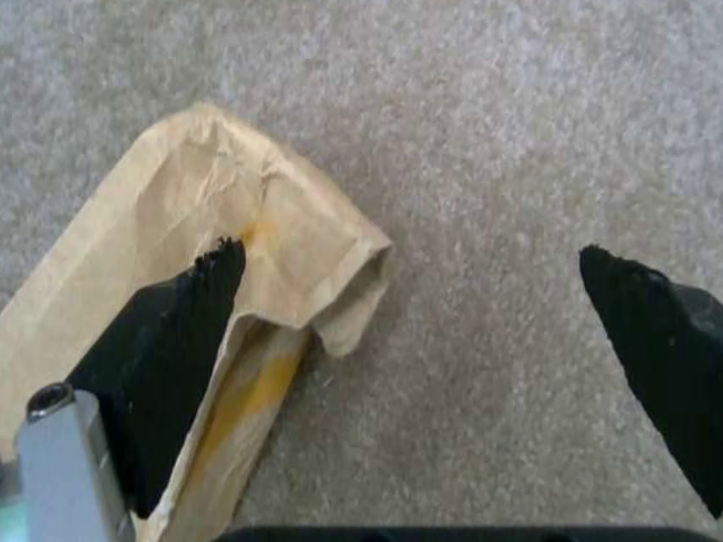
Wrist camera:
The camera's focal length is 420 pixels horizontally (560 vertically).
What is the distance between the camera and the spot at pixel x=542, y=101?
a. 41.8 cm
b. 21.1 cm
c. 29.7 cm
b. 21.1 cm

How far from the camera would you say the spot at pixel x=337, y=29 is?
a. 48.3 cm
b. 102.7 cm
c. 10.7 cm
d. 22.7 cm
d. 22.7 cm

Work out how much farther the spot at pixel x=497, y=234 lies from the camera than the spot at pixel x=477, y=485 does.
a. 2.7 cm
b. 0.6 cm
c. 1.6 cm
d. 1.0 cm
a. 2.7 cm

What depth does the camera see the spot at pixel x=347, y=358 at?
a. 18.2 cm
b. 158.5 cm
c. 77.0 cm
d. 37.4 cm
a. 18.2 cm

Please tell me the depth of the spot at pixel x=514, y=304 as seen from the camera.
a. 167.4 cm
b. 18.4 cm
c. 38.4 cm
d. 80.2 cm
b. 18.4 cm

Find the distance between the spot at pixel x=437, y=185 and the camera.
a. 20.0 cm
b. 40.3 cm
a. 20.0 cm

